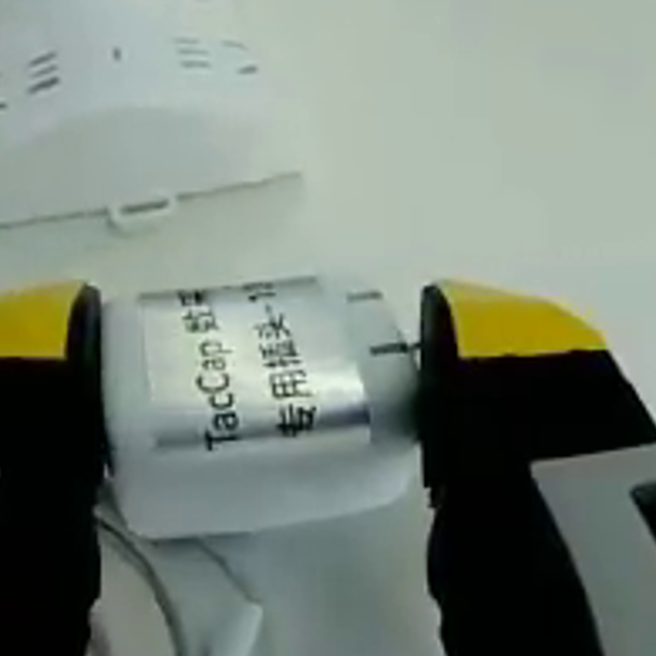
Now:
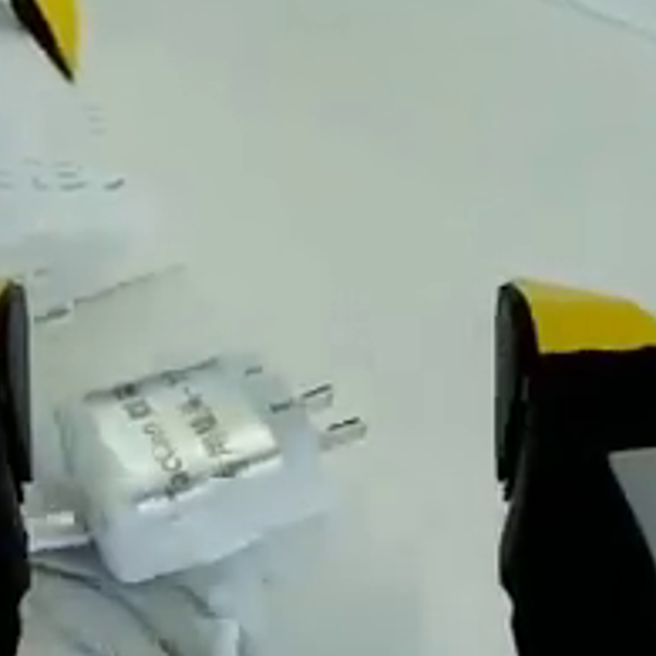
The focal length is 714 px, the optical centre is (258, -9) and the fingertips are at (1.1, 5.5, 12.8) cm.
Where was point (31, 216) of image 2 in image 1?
[145, 89]
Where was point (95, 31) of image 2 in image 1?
out of view
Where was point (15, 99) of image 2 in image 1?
out of view
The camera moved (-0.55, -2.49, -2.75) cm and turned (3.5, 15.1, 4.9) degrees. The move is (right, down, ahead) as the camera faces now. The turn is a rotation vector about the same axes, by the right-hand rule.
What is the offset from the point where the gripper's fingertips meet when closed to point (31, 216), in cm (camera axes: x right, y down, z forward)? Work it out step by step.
Same point in image 1: (145, 89)
Lens distortion: too large to triangulate
Depth by eye ≈ 18.3 cm
Right of the camera ≈ -6.2 cm
Down from the camera ≈ 6.2 cm
From the fingertips = (right, down, depth) − fingertips = (-6.2, 6.2, 18.3) − (1.1, 5.5, 12.8) = (-7.3, 0.7, 5.5) cm
Between the fingers? no
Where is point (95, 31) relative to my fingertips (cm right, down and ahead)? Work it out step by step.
Same point in image 1: out of view, so can't triangulate
Depth by eye ≈ 35.9 cm
Right of the camera = (x − centre x) × depth / focal length = (95 − 258) × 35.9 / 714 = -8.2 cm
Down from the camera = (y − centre y) × depth / focal length = (31 − (-9)) × 35.9 / 714 = 2.0 cm
From the fingertips = (right, down, depth) − fingertips = (-8.2, 2.0, 35.9) − (1.1, 5.5, 12.8) = (-9.3, -3.5, 23.1) cm
Between the fingers? no
